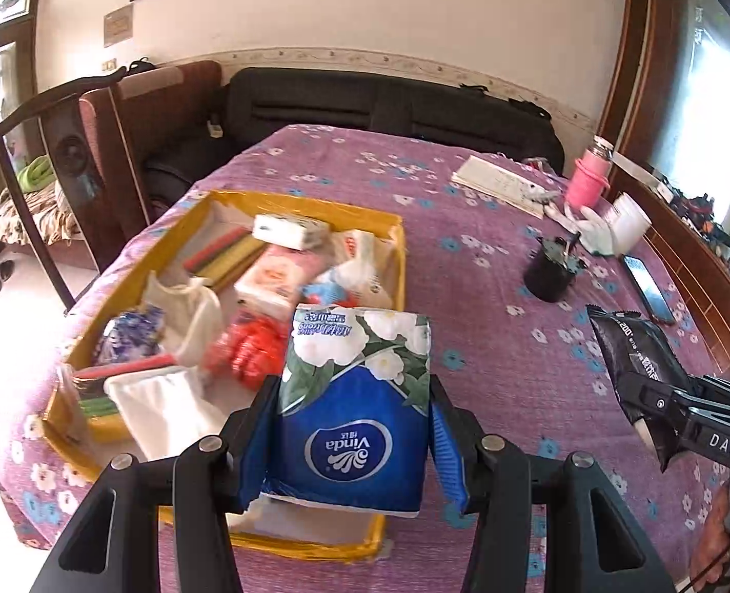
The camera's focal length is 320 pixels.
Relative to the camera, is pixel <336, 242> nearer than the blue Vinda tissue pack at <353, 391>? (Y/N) N
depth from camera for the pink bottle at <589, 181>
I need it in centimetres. 52.0
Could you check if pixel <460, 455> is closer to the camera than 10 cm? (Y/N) Y
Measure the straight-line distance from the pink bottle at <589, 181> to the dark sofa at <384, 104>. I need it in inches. 43.8
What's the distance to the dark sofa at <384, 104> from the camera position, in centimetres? 131.5
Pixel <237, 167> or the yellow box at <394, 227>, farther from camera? pixel <237, 167>
